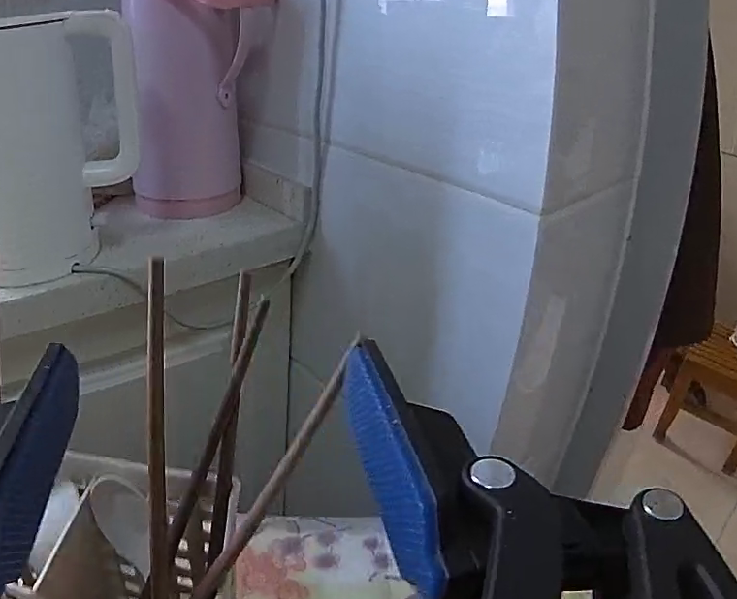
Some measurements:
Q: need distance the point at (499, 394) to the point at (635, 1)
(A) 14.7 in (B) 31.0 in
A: A
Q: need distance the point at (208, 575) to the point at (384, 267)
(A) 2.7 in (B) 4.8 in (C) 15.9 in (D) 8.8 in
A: C
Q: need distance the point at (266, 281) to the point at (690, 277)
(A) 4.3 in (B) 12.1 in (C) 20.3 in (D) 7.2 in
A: C
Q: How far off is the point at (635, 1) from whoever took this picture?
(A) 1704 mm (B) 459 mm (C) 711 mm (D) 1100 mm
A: B
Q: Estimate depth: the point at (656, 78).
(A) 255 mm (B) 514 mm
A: B
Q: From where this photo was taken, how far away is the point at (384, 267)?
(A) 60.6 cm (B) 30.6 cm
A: A
